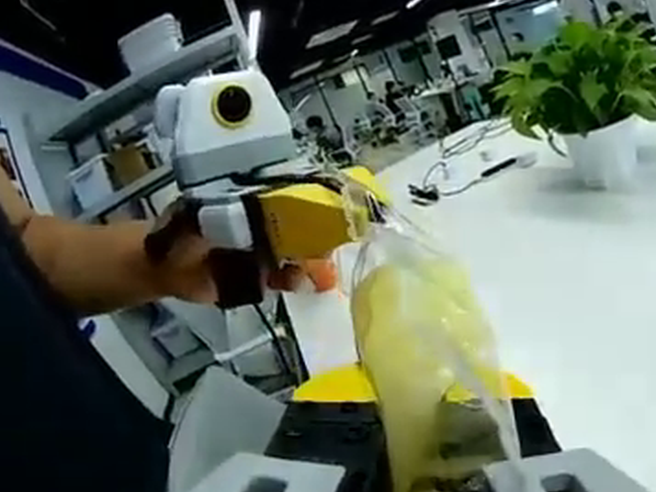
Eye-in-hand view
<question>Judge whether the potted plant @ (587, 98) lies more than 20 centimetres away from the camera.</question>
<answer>yes</answer>
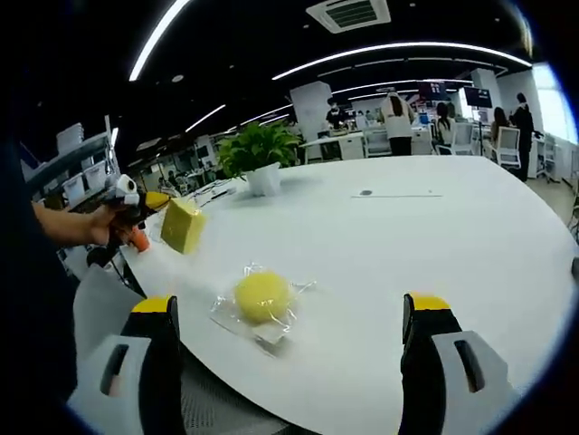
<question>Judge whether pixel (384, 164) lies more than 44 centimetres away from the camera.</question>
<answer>yes</answer>
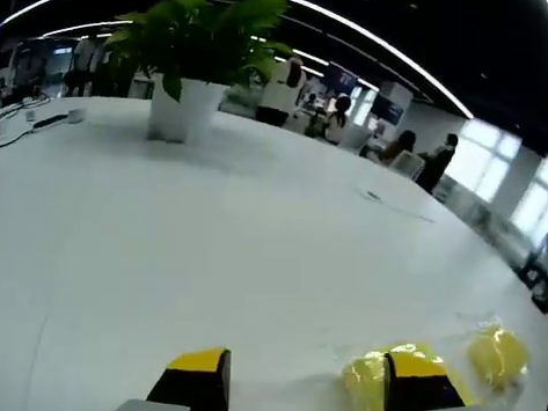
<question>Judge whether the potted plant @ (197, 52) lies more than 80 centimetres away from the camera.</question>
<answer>no</answer>
